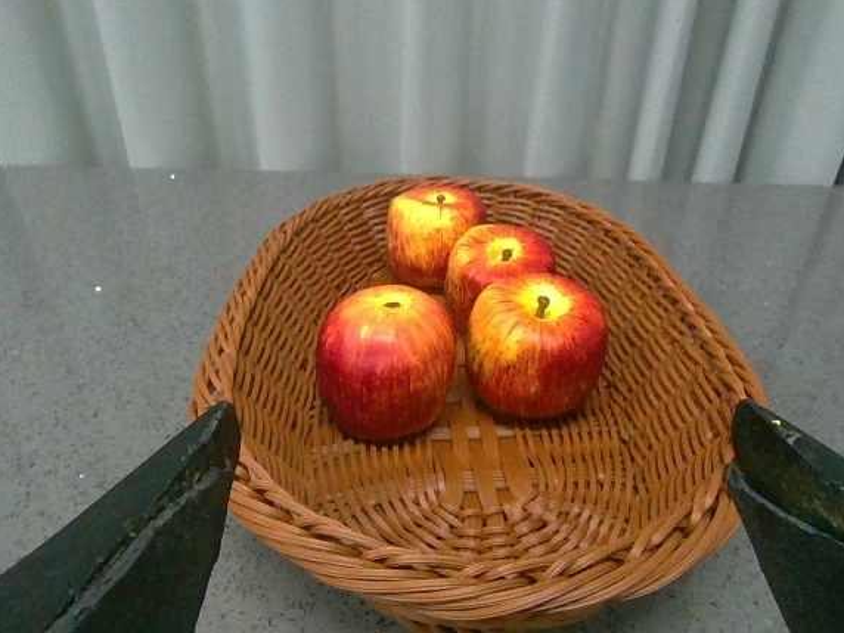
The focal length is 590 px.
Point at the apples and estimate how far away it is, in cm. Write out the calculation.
Location: (388, 359)
Edge pixels: (385, 285), (385, 440)
Span in pixels = 440 − 285 = 155 px
Actual span ≈ 7.3 cm
Depth = focal length × actual span ÷ span in pixels = 590 × 7.3 ÷ 155 = 27.8 cm
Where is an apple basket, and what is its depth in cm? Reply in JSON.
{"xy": [467, 574], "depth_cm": 16.6}
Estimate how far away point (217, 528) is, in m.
0.09
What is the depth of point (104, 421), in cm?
31.2
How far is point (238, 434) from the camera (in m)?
0.10
